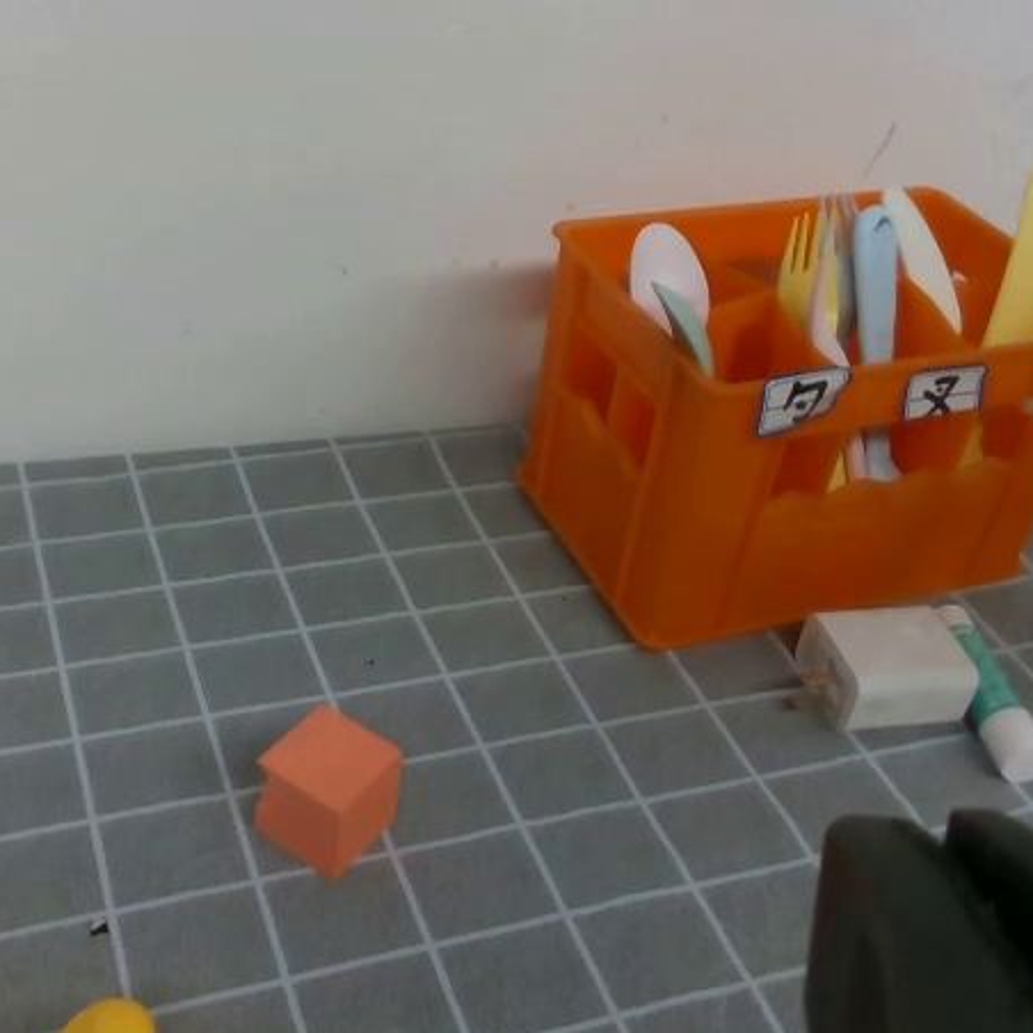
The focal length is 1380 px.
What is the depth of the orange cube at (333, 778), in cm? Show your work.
Actual span: about 5.2 cm
Edges: (284, 852), (367, 728)
Span in the image = sqrt((367 - 284)^2 + (852 - 728)^2) = 149 px
Distance from the camera = focal length * actual span / span in the image = 1380 * 5.2 / 149 = 48.2 cm
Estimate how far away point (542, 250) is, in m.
0.67
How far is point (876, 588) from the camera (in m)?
0.63
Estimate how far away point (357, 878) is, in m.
0.48
